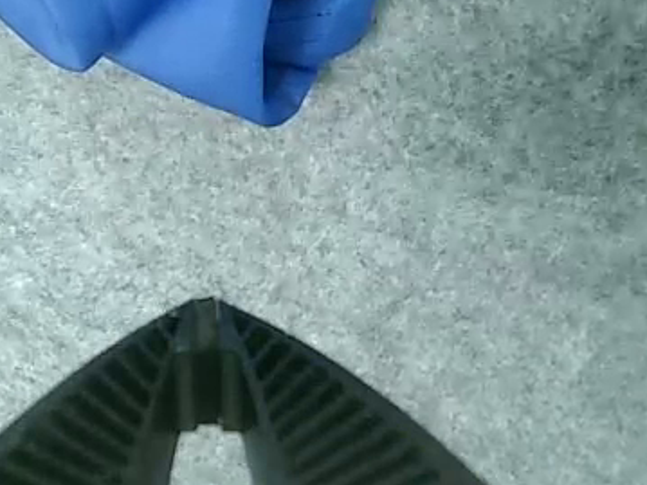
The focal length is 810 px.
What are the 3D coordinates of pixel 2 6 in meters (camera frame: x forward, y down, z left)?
(0.202, -0.061, 0.083)

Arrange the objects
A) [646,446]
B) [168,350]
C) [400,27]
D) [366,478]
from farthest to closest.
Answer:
[646,446]
[400,27]
[168,350]
[366,478]

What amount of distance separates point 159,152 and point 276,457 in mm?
154

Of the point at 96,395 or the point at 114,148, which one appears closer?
the point at 96,395

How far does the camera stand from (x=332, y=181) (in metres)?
0.237

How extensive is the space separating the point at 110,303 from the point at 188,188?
44mm

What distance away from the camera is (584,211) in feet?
0.784

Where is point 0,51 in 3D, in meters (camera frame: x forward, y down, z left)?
(0.229, -0.056, 0.094)

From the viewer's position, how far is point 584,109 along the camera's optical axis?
23.2cm

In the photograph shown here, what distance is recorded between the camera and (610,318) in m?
0.247

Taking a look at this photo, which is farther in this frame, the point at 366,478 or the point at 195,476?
the point at 195,476

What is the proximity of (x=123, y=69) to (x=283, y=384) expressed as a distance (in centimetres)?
14.7

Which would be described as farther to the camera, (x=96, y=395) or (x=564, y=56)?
(x=564, y=56)

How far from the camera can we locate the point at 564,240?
241 millimetres

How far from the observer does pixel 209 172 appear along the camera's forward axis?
0.779 feet

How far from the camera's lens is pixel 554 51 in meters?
0.227

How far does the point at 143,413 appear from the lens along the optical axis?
10.5cm

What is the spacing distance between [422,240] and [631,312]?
0.064m

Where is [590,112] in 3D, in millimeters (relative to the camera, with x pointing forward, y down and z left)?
(232, -36, -74)

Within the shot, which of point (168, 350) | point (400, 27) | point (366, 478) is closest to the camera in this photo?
point (366, 478)

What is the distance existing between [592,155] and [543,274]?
37mm

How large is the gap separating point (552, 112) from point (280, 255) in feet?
0.287

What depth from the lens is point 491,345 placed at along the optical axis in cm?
24.9
